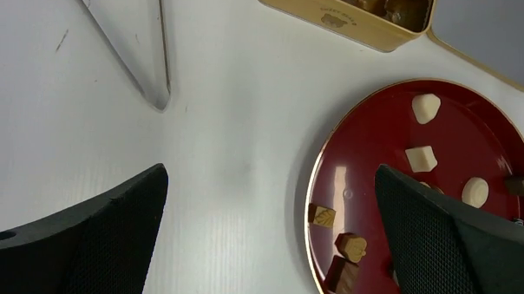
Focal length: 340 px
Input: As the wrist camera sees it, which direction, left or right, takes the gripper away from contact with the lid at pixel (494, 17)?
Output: Left.
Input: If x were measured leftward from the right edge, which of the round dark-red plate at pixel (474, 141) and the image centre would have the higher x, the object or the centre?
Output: The centre.
